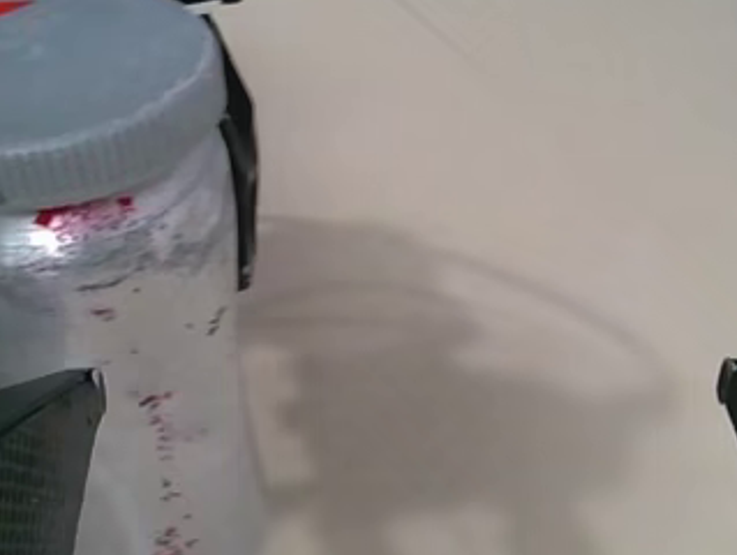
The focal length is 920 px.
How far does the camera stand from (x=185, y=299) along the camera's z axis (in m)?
0.146

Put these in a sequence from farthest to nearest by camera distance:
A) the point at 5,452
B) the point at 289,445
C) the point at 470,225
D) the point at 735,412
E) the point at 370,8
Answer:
the point at 370,8 → the point at 470,225 → the point at 289,445 → the point at 735,412 → the point at 5,452

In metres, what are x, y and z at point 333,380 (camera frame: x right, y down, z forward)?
(-0.013, 0.039, 0.350)

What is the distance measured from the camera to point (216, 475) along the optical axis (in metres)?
0.175

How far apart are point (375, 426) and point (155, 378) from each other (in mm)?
191

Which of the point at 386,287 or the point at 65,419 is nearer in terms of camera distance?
the point at 65,419

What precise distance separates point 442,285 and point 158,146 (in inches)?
10.76

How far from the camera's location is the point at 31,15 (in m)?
0.142

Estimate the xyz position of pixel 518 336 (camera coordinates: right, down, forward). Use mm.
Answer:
(60, 24, 374)

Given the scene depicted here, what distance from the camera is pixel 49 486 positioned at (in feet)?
0.282

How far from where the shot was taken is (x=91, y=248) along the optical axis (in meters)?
0.130

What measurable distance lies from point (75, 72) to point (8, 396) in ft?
0.192

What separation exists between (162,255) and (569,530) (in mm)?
216

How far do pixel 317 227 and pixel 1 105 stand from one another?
0.292 metres

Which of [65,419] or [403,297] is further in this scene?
[403,297]

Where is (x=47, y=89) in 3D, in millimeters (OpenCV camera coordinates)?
(-45, -26, 127)

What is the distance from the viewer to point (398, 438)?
1.089 feet

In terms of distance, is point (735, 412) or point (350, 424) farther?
point (350, 424)

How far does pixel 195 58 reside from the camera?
133 mm

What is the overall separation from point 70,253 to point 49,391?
42 millimetres

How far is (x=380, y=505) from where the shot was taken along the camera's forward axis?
0.310m

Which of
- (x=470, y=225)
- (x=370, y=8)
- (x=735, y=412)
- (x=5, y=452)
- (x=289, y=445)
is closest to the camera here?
(x=5, y=452)

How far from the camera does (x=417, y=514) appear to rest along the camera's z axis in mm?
309
